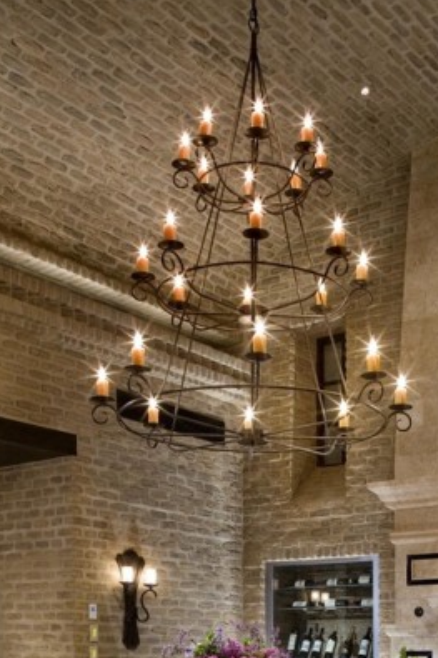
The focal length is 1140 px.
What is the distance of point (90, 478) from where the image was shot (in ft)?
29.7

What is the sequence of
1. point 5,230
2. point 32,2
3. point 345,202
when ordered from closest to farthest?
point 32,2
point 5,230
point 345,202

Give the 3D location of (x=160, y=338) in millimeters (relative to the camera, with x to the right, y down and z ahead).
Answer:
(-494, 93, 9833)

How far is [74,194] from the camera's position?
8770mm

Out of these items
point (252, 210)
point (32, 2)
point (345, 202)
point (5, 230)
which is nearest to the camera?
point (252, 210)

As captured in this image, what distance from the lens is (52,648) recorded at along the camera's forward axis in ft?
28.5

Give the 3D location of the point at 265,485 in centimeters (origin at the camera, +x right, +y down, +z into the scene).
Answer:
(42, 143, 1035)

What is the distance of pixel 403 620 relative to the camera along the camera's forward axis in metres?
8.56

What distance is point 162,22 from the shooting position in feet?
24.4

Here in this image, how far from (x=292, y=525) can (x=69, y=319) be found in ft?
8.94

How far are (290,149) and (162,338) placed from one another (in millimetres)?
2037

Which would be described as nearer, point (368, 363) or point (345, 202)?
point (368, 363)

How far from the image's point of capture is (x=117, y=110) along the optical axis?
8.16m

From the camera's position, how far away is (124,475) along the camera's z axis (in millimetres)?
9347

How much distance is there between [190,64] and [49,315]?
2221mm

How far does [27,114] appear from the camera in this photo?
313 inches

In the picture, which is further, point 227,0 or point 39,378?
point 39,378

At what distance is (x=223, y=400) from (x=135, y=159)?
9.01ft

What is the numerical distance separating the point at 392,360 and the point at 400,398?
14.1ft

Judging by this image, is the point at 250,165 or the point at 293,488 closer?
the point at 250,165

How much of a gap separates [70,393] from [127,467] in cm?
82

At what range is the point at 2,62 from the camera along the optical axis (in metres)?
7.48

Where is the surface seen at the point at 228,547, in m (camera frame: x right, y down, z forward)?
(0.08, 1.97, 10.19)
